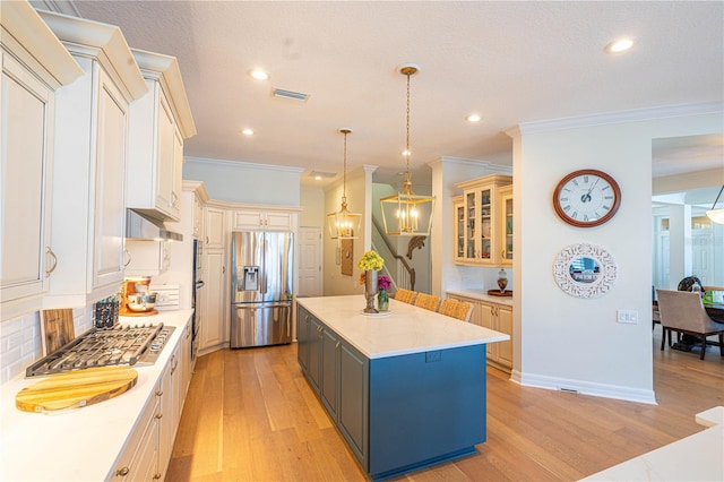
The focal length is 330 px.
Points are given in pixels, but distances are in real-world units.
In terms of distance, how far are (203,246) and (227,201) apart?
878 millimetres

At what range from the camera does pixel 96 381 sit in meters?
1.45

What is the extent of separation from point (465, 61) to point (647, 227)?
245 centimetres

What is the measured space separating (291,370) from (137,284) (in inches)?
75.5

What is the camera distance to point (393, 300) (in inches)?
154

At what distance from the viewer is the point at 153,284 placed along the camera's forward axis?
3316mm

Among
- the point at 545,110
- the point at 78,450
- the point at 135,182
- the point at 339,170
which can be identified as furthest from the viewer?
the point at 339,170

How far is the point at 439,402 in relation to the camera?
87.5 inches

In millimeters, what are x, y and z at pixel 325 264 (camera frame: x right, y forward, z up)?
(-829, 7539, -523)

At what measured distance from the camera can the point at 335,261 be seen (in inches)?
273

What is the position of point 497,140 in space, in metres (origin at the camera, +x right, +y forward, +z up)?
(1.67, 4.13, 1.24)

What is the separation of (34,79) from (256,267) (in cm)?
386

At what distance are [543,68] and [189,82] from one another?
273cm

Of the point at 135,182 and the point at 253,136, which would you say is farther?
the point at 253,136

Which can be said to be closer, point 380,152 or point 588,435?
point 588,435

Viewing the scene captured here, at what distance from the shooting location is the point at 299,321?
3.90 m

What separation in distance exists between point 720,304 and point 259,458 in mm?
5962

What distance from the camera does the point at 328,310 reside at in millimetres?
3234

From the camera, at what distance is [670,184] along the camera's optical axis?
5305 millimetres

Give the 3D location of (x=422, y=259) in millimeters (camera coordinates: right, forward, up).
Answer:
(1377, 7609, -425)

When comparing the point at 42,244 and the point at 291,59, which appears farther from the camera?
the point at 291,59

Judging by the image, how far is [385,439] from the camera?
6.80 feet

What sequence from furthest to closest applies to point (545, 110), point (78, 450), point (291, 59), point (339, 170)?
point (339, 170), point (545, 110), point (291, 59), point (78, 450)
